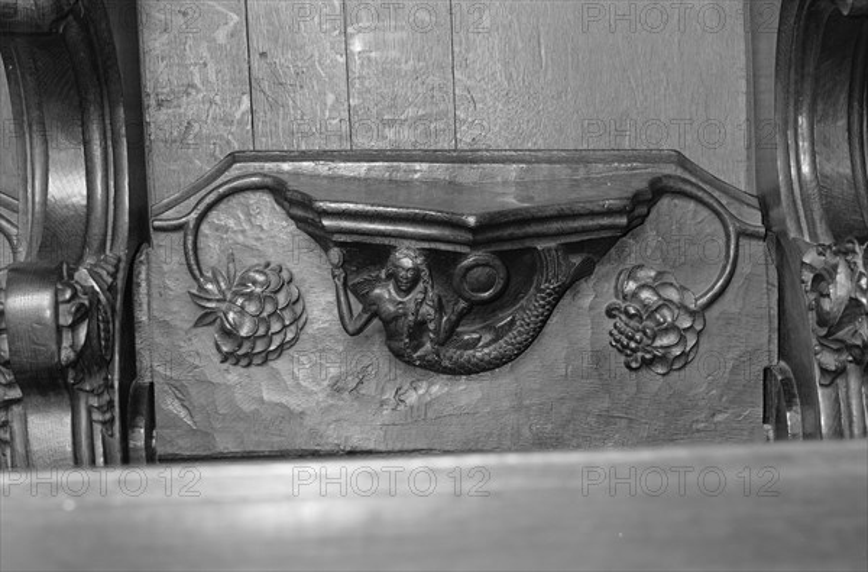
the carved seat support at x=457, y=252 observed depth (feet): 5.7
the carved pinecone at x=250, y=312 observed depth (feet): 5.8
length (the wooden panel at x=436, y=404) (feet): 1.9
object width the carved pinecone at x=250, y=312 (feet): 0.4
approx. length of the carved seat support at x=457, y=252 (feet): 1.9
